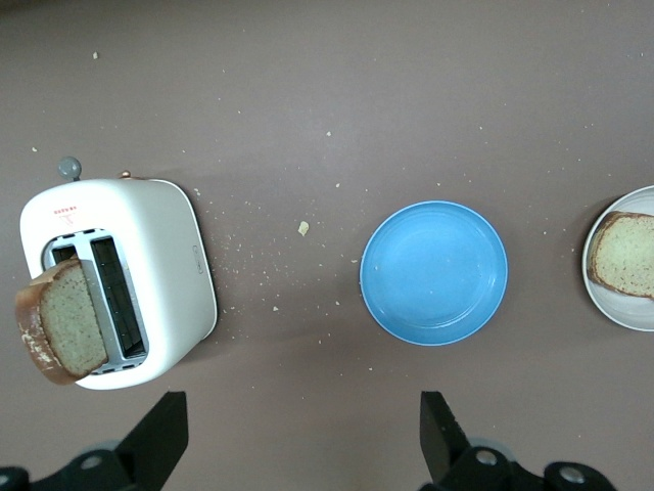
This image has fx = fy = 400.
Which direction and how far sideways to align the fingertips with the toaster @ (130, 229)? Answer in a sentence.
The lateral offset of the toaster @ (130, 229) from the gripper fingertips is 7.5 inches to the left.
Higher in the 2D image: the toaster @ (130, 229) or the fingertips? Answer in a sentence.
The toaster @ (130, 229) is higher in the 2D image.
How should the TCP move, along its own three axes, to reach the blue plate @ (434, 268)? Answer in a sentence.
For the jaws to reach the blue plate @ (434, 268), they need to travel 6.1 inches to the right, 0.1 inches up and 15.2 inches forward.
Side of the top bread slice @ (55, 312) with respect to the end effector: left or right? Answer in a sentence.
With the gripper as reference, the top bread slice @ (55, 312) sits to the left.
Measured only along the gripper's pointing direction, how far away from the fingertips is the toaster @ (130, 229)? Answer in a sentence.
Along the tool axis, the toaster @ (130, 229) sits beyond the tool tip by 9.4 inches.
